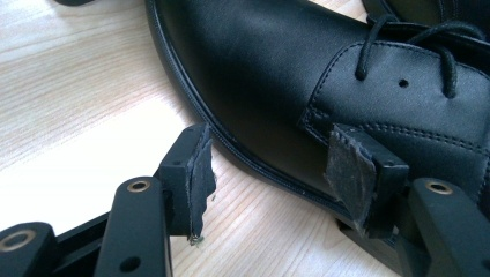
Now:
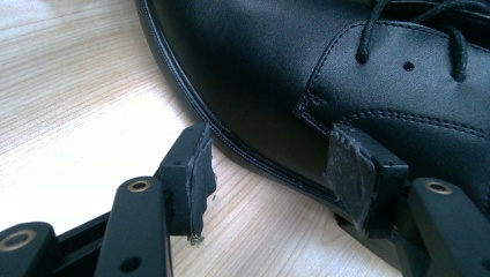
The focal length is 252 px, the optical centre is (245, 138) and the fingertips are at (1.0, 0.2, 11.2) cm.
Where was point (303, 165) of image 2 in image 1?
[306, 173]
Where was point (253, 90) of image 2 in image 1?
[259, 103]
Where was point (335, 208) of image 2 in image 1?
[336, 213]
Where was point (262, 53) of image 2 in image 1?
[268, 69]
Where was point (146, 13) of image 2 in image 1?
[158, 29]
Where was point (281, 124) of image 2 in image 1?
[285, 134]
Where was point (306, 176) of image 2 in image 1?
[309, 183]
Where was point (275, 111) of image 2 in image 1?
[280, 122]
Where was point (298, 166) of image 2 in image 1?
[301, 174]
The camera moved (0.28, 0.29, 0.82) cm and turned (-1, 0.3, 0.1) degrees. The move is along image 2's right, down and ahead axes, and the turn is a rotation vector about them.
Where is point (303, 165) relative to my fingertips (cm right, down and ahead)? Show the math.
Same point in image 1: (306, 173)
Lens distortion: small
With the camera's turn undone = (306, 173) rotated by (1, -0.3, -0.1) degrees = (305, 168)
Shift in y = 168 − 165 = 3 px, too small to triangulate
Depth by eye ≈ 11.8 cm
Right of the camera = (x − centre x) × depth / focal length = (303 − 245) × 11.8 / 252 = 2.7 cm
Down from the camera = (y − centre y) × depth / focal length = (165 − 138) × 11.8 / 252 = 1.3 cm
Offset = (right, down, depth) − fingertips = (2.7, 1.3, 11.8) − (1.0, 0.2, 11.2) = (1.7, 1.1, 0.6) cm
Would the fingertips close on that exact spot? maybe
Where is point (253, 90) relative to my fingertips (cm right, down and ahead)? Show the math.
Same point in image 1: (259, 103)
Lens distortion: small
With the camera's turn undone = (259, 103) rotated by (1, -0.3, -0.1) degrees = (258, 98)
Shift in y = 98 − 90 = 8 px, too small to triangulate
Depth by eye ≈ 12.4 cm
Right of the camera = (x − centre x) × depth / focal length = (253 − 245) × 12.4 / 252 = 0.4 cm
Down from the camera = (y − centre y) × depth / focal length = (90 − 138) × 12.4 / 252 = -2.4 cm
Offset = (right, down, depth) − fingertips = (0.4, -2.4, 12.4) − (1.0, 0.2, 11.2) = (-0.6, -2.6, 1.2) cm
Would the fingertips close on that exact spot? no
